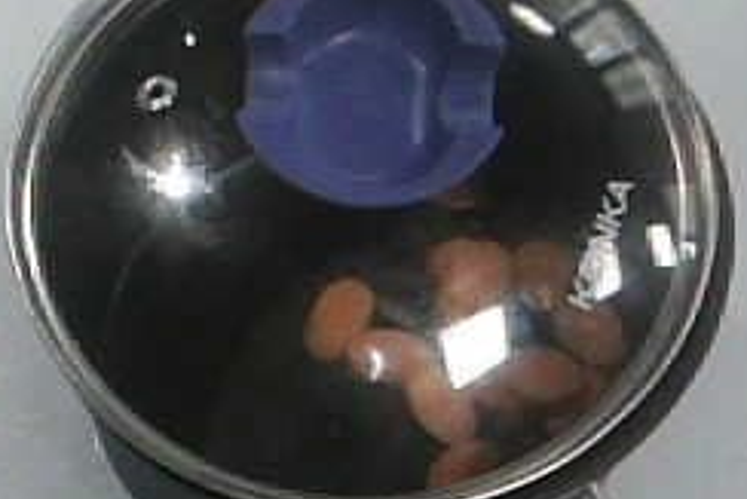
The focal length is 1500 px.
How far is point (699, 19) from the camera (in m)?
0.49
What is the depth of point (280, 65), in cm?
32.6
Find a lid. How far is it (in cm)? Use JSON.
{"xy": [350, 102], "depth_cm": 32.5}
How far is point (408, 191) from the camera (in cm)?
31.2
